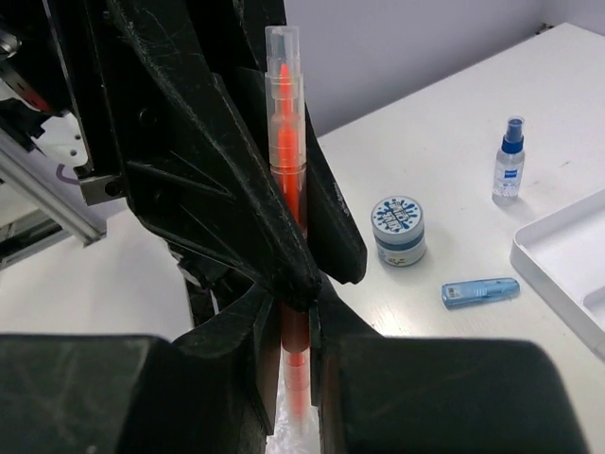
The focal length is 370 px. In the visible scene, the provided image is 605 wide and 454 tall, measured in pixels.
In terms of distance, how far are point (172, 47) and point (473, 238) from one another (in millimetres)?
462

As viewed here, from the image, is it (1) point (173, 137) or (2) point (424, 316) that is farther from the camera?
(2) point (424, 316)

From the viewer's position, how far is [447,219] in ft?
1.678

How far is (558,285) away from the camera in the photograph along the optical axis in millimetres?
376

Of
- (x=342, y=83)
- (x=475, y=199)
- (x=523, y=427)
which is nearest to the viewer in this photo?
(x=523, y=427)

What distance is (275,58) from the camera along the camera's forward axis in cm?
9.1

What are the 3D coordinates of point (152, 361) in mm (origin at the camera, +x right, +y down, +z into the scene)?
(-16, 14, 37)

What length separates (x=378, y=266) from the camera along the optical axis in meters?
0.497

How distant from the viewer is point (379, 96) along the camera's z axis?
29.64 inches

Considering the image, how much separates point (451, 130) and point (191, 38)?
0.593 metres

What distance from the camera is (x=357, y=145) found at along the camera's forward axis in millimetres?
664

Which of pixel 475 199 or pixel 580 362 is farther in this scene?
pixel 475 199

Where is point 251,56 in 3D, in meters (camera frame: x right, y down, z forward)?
(-0.018, -0.051, 0.113)

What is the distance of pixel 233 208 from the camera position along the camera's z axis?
0.355 feet

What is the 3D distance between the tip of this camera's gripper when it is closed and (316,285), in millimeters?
48

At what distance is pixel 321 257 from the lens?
11.5 cm

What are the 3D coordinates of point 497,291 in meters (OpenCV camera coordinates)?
(0.214, 0.077, 0.422)

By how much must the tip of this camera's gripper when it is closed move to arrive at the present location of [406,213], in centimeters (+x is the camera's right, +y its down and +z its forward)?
(12.2, -3.3, 30.4)

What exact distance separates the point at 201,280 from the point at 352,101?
48.7 centimetres

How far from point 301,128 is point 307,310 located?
0.164ft

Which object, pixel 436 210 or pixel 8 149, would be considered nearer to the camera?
pixel 436 210

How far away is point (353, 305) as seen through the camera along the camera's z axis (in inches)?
18.60

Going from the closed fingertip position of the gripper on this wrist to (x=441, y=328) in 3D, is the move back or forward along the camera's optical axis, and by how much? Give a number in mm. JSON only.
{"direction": "forward", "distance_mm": 273}

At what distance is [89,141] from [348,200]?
0.475m

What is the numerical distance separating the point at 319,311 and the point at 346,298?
39.8cm

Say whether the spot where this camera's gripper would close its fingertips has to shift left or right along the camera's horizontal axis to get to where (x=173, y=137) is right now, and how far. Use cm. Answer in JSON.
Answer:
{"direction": "left", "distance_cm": 4.1}

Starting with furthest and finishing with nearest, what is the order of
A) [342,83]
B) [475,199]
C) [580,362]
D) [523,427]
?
[342,83]
[475,199]
[580,362]
[523,427]
